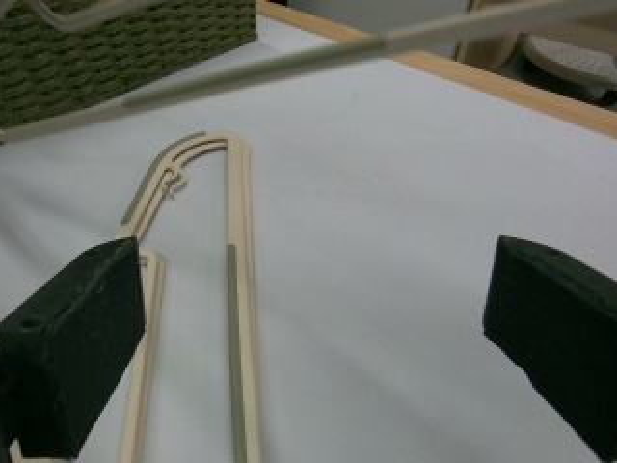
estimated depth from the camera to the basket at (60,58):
13.9 in
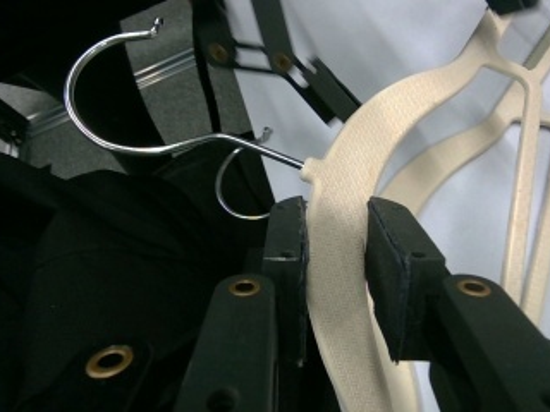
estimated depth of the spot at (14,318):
7.4 in
